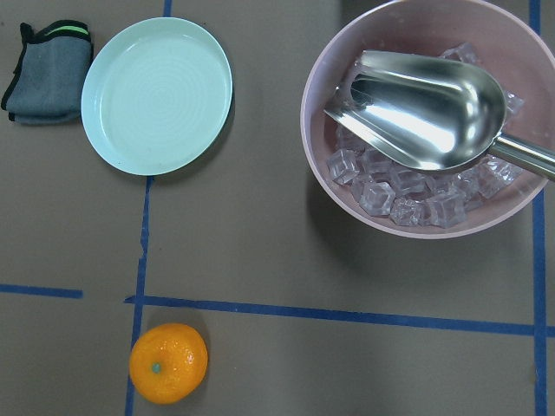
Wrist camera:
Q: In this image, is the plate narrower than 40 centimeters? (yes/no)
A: yes
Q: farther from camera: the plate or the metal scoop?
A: plate
